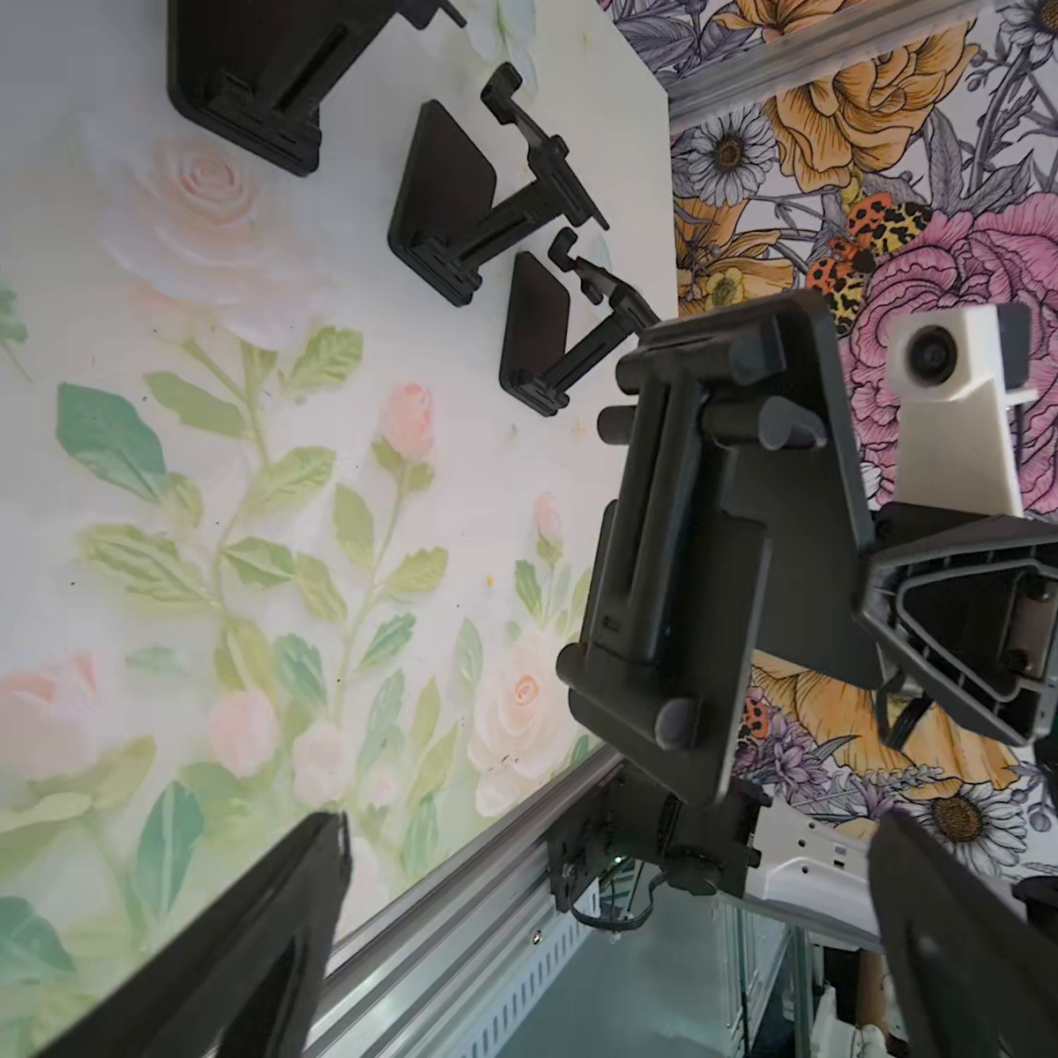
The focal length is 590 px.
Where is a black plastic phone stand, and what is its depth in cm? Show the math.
Pixel: (452, 251)
Opposite edges: (388, 235), (563, 140)
Size in pixels = √((563 − 388)² + (235 − 140)²) = 199 px
Real size ≈ 12.5 cm
Distance = focal length × real size ÷ size in pixels = 590 × 12.5 ÷ 199 = 37.1 cm
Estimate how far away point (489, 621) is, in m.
0.449
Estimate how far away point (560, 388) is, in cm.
49.2
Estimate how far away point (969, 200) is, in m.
0.675
